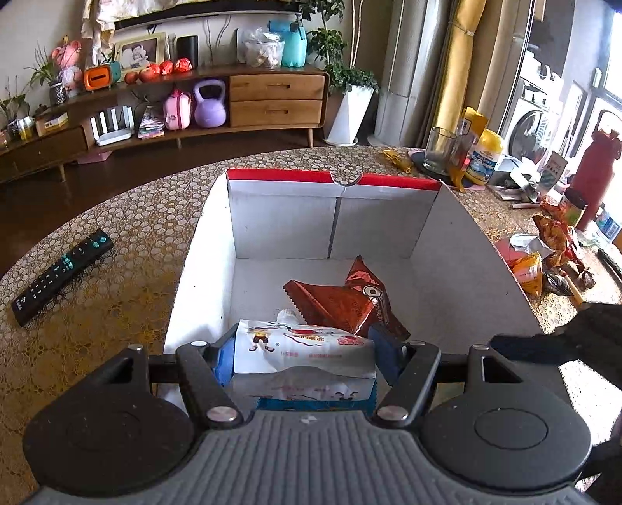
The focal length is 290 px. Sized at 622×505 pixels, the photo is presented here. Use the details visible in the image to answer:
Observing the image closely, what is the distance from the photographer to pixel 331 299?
0.204 meters

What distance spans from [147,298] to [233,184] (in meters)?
0.135

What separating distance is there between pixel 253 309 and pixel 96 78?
5.184ft

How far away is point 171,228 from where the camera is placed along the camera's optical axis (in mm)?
319

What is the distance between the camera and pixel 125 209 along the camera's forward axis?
33.8 cm

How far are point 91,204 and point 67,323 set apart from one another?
120.7 centimetres

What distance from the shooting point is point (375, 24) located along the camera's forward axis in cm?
119.2

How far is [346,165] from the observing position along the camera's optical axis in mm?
469

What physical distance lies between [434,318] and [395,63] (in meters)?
1.558

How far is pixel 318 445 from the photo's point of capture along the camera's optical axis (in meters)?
0.047

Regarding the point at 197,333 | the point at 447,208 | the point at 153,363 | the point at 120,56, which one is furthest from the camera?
the point at 120,56

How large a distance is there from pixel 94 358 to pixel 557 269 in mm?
603

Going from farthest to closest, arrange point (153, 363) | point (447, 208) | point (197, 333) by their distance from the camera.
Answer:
point (447, 208) → point (197, 333) → point (153, 363)

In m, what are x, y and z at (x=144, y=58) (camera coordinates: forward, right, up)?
(1.123, -0.896, 1.105)

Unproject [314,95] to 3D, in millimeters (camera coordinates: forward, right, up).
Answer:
(1314, 31, 832)

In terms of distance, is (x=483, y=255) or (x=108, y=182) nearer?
(x=483, y=255)

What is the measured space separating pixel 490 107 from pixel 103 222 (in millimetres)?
1708

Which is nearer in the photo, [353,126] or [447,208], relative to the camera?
[447,208]

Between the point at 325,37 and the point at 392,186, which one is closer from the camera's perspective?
the point at 392,186

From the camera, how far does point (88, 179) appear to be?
1202 millimetres

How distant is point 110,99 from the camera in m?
1.105

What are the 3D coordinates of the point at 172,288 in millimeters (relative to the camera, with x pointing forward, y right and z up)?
(259, -131, -28)

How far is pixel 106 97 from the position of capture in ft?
3.543
